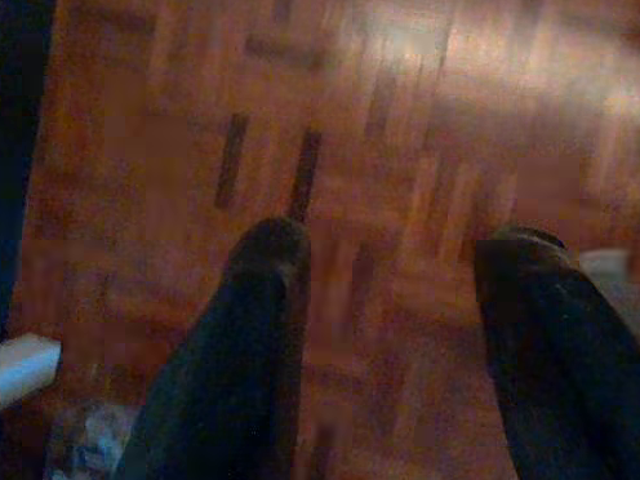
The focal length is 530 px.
The camera is separated from the point at [93, 238] by 73.7 centimetres.
Subtracting the depth of the point at [444, 314] from that of the point at [32, 187] gives 10.7 centimetres.
The depth of the point at [324, 89] is 63.9 centimetres.
The z-distance from the camera to the point at [352, 456] is 70.2 centimetres.
